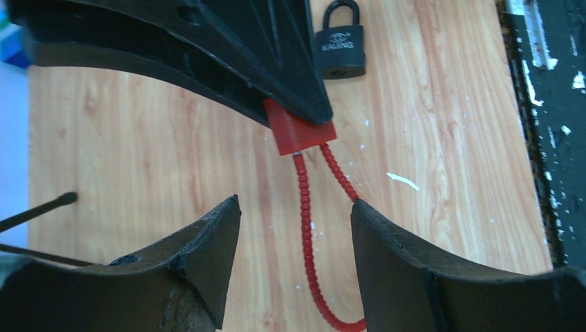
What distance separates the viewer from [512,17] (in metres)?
0.282

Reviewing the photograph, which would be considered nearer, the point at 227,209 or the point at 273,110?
the point at 227,209

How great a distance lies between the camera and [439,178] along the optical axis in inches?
11.46

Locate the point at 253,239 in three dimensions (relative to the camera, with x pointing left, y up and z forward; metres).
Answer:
(0.052, -0.083, 0.352)

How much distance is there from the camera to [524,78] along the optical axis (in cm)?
27.5

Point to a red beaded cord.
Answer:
(306,236)

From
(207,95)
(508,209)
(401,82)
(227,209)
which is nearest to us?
(227,209)

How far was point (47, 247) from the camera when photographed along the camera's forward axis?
0.470 metres

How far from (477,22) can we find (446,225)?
201mm

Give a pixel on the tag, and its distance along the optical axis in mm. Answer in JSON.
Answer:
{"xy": [300, 131], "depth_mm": 149}

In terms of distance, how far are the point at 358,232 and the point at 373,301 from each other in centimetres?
3.2

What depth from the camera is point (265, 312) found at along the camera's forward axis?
34.0cm

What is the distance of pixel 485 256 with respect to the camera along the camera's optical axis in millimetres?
273

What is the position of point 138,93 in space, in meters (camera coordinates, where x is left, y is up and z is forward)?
(0.234, 0.111, 0.434)

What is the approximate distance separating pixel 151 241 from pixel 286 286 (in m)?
0.200

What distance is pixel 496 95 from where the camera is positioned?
0.920 ft

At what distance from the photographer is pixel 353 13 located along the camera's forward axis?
0.325 m

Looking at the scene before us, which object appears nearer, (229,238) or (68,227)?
(229,238)

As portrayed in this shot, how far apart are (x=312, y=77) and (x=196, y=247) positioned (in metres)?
0.098
